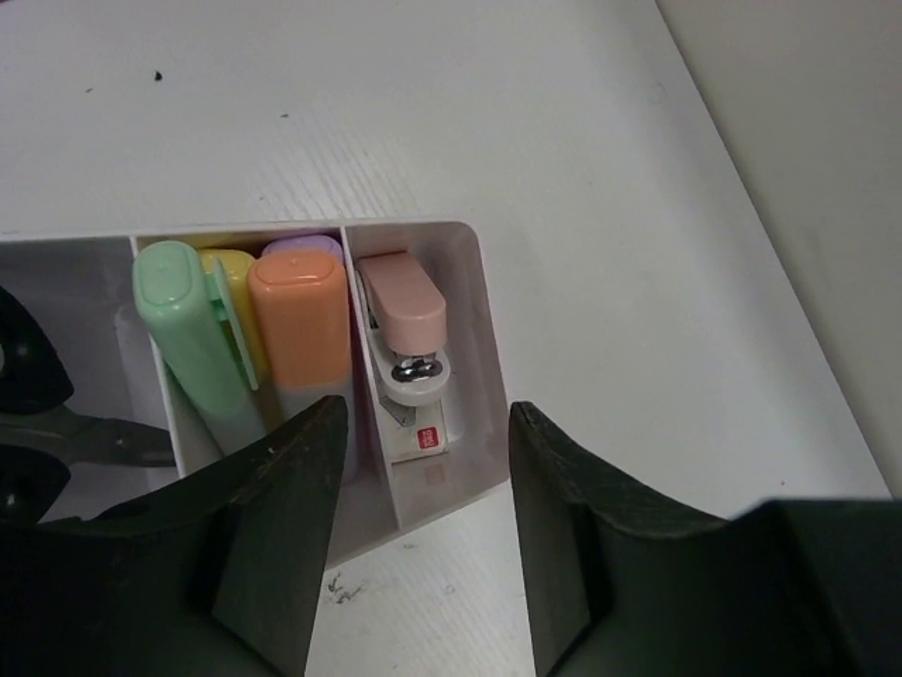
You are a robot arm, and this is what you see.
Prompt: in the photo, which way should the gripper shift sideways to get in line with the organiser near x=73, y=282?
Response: Left.

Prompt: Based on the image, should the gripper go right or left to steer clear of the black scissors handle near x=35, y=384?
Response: Right.

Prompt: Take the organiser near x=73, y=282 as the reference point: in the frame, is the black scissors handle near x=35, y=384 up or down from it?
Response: Down.

